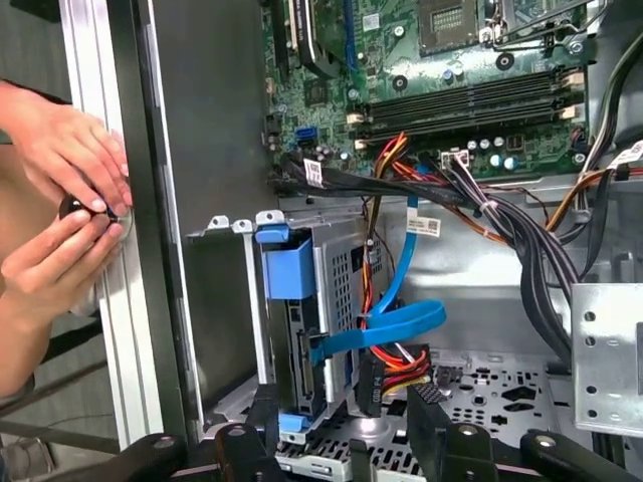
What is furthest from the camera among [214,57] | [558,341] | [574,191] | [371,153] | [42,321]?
[42,321]

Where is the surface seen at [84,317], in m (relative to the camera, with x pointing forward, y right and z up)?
(1.043, -0.618, -0.191)

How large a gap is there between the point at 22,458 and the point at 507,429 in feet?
3.140

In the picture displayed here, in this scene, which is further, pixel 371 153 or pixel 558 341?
pixel 371 153

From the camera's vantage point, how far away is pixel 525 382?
0.945 ft

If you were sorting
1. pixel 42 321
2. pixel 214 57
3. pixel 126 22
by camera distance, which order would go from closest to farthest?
1. pixel 126 22
2. pixel 214 57
3. pixel 42 321

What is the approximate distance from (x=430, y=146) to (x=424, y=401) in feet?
0.691

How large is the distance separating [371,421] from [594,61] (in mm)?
279

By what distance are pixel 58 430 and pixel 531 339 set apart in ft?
2.936

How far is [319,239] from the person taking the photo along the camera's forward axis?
22.2cm

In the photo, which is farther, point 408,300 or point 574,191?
point 408,300

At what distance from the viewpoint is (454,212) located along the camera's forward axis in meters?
0.278

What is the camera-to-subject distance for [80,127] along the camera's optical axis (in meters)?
0.431

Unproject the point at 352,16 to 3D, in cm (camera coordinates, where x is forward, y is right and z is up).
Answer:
(31.7, 2.7, 18.4)

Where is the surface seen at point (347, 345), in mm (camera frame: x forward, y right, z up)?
(172, 12, -43)

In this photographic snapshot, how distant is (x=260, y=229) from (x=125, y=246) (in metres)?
0.340

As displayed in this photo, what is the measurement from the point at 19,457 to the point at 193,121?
909 mm

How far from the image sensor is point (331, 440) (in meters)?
0.235

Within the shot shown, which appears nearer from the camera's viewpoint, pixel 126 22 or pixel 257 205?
pixel 126 22

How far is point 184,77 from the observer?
0.246 meters

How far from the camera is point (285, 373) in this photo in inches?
8.87

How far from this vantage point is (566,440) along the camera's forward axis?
0.351ft

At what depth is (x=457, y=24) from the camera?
28.8 centimetres
